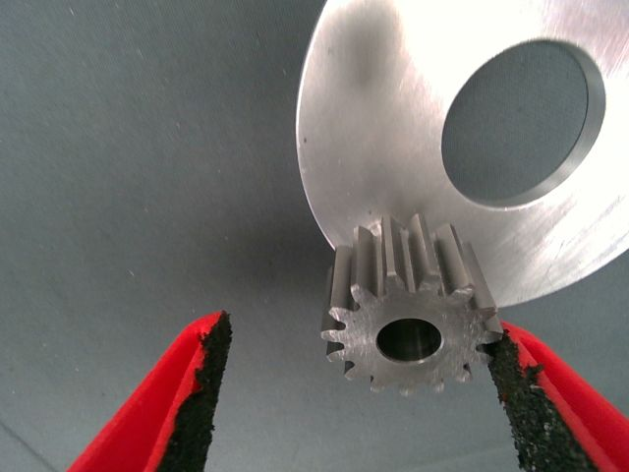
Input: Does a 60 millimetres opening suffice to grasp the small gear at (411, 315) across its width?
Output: Yep.
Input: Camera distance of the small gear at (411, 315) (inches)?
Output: 3.3
